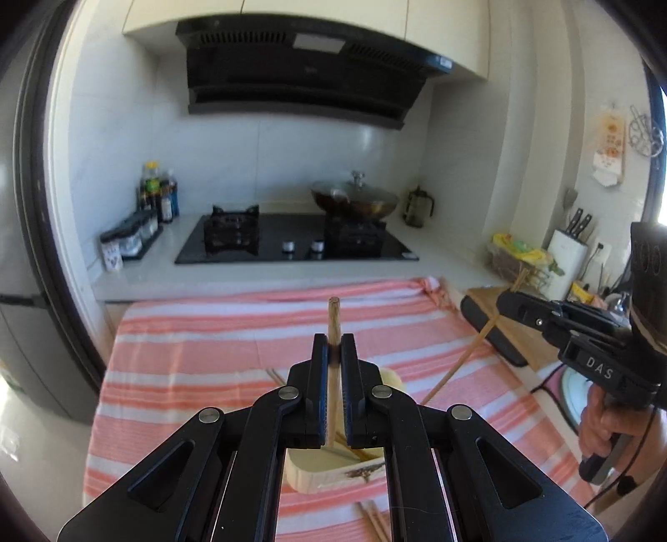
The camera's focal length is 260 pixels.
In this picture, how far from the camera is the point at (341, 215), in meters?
The estimated depth of the point at (341, 215) from the camera is 0.818 meters.
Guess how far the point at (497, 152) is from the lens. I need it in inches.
Along the camera's viewing axis, the point at (497, 152) is 27.5 inches out.
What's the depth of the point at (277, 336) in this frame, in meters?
The estimated depth of the point at (277, 336) from the camera is 0.520 meters.
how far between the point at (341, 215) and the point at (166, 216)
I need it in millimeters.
The vector from the point at (341, 215) to the point at (166, 216) has a length of 685 millimeters.
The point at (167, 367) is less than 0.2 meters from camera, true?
No
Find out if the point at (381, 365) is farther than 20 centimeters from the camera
Yes
